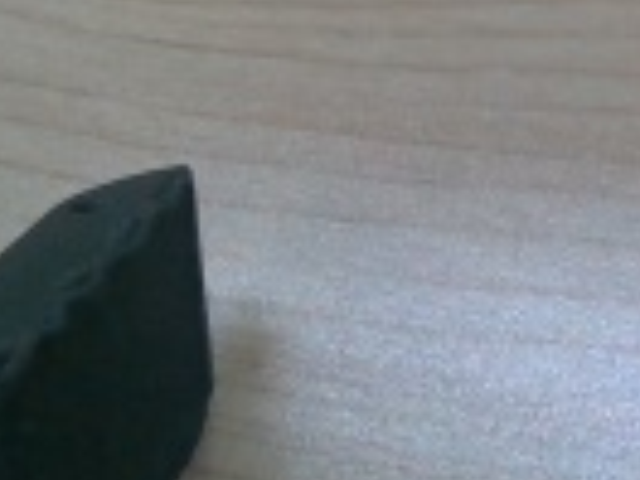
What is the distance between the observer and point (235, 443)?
4.19 inches

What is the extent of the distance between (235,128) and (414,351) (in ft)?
0.110

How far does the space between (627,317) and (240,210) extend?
4.3 cm

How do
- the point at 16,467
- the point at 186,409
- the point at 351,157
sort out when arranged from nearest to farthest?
the point at 16,467
the point at 186,409
the point at 351,157

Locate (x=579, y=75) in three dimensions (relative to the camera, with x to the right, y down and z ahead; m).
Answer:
(0.030, -0.019, 0.117)

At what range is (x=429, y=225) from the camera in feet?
0.369

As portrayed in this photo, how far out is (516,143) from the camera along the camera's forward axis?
0.115 m

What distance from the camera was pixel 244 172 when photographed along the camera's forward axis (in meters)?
0.119

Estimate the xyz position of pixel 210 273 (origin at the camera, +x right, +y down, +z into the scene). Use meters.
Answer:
(-0.011, 0.003, 0.114)

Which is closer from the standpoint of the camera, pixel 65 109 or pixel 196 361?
pixel 196 361

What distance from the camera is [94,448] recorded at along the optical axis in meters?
0.076

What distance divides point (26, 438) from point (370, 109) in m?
0.062

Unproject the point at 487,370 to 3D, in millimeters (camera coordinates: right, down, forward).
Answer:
(17, 13, 105)

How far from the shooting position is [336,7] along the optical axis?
0.126m

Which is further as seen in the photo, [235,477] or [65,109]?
[65,109]

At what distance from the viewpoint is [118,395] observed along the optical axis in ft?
0.259

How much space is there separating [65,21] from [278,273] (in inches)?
1.71

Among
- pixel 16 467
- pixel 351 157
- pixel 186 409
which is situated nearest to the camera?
pixel 16 467

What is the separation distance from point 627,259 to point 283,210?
37mm

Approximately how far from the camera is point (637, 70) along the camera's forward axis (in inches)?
4.56

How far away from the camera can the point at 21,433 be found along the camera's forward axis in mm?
68

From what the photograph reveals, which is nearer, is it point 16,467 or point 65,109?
point 16,467
